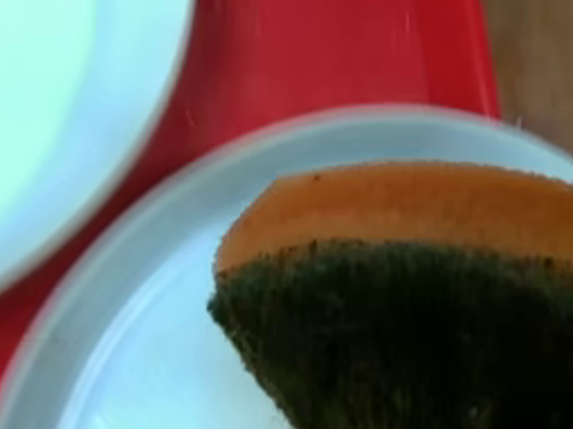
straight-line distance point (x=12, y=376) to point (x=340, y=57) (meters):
0.11
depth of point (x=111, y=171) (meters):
0.16
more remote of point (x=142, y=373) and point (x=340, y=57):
point (x=340, y=57)
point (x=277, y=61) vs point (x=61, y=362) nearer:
point (x=61, y=362)
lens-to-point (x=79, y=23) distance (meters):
0.17
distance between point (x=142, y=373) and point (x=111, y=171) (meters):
0.04
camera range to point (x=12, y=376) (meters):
0.14
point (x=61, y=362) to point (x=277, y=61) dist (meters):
0.09
